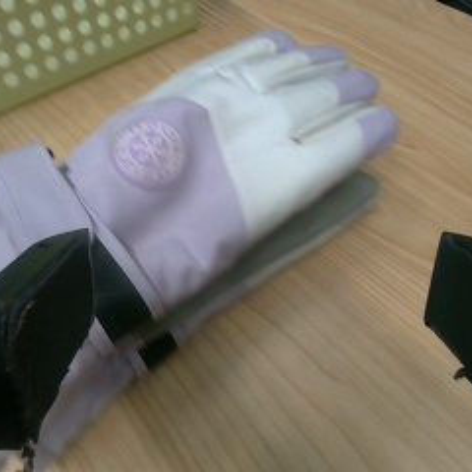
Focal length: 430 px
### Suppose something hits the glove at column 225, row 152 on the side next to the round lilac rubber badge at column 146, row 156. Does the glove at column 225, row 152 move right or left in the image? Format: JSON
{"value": "right"}

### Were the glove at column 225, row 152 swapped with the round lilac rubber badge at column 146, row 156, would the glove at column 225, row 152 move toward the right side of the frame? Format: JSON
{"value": "no"}

